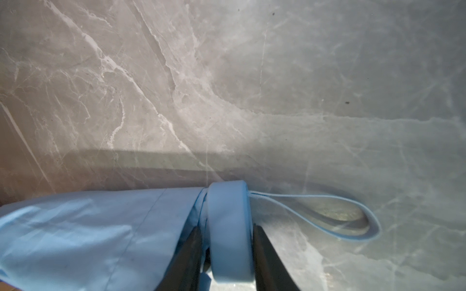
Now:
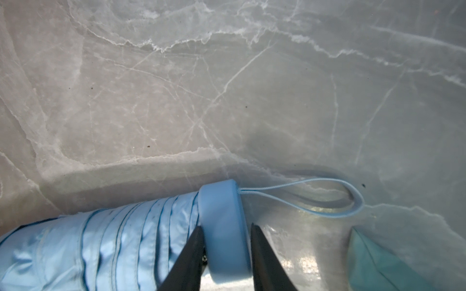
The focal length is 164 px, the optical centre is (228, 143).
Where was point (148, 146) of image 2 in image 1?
[347, 102]
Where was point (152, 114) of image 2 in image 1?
[364, 61]
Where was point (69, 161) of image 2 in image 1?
[220, 102]
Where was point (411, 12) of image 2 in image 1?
out of view
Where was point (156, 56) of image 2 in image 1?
out of view
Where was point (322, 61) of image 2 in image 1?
out of view
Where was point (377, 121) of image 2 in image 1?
out of view
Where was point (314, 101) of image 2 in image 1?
out of view
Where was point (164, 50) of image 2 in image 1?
out of view
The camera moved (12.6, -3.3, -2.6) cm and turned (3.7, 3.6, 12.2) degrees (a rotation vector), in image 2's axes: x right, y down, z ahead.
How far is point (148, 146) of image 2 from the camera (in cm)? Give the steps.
Same point in image 1: (347, 102)
Lens distortion: small
Corrected for the turn = (347, 102) rotated by (-3.7, -3.6, -12.2) degrees = (321, 93)
Shift in x = 321 − 148 = 173 px
Pixels from centre = 321 − 228 = 93 px
Depth = (focal length × move right − pixels from centre × move ahead) ÷ shift = (164 × 12.6 − 93 × (-2.6)) ÷ 173 = (2066.4 − (-241.8)) ÷ 173 = 2308.2 ÷ 173 = 13.3 cm
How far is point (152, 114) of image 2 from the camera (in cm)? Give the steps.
Same point in image 1: (364, 61)
Lens distortion: small, but non-square pixels can throw off triangulation
Depth by eye ≈ 13.2 cm
